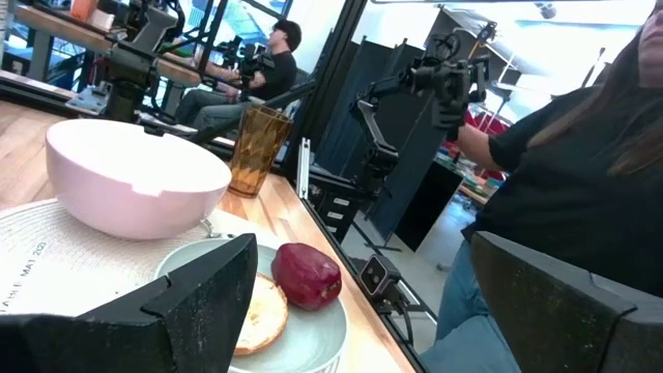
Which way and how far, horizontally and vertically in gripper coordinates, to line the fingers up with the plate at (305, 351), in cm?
To line the gripper up with the plate at (305, 351) in its own frame, it should move 3.9 centimeters left and 19.8 centimeters down.
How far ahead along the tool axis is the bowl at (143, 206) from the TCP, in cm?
Something like 19.2 centimeters.
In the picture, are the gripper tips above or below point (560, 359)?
In the picture, the gripper tips are above point (560, 359).
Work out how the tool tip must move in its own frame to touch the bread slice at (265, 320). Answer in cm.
It's 7.3 centimeters left, 15.9 centimeters down and 14.8 centimeters forward in the gripper's frame.
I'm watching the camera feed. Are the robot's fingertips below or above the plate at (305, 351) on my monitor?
In the shot, the robot's fingertips are above the plate at (305, 351).
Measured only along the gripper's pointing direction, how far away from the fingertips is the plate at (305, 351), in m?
0.151 meters in the pointing direction.
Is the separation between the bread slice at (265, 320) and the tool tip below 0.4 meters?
Yes.
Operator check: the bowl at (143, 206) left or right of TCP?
The bowl at (143, 206)? left.
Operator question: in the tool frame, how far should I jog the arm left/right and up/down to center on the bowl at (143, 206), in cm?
To center the bowl at (143, 206) on the tool axis, the gripper moves 19.0 centimeters left and 6.6 centimeters down.
